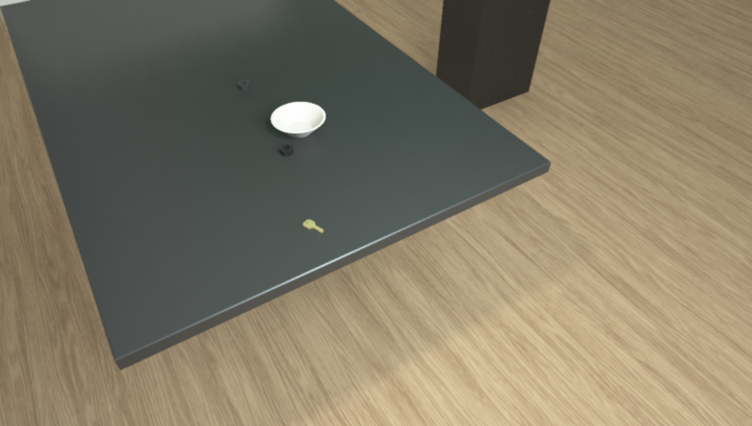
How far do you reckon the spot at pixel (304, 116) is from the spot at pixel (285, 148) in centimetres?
11.0 cm
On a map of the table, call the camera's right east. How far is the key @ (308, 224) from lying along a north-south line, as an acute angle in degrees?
55°
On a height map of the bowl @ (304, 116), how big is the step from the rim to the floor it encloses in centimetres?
3.0 cm
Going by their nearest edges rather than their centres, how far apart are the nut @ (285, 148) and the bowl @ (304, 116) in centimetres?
2.1 cm
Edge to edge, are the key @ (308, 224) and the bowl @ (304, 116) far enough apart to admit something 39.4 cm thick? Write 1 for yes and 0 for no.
0
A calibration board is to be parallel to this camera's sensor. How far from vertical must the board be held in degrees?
44°
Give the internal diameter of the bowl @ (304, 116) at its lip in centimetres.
10.9 cm
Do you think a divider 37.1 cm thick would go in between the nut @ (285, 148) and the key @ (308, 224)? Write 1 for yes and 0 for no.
0
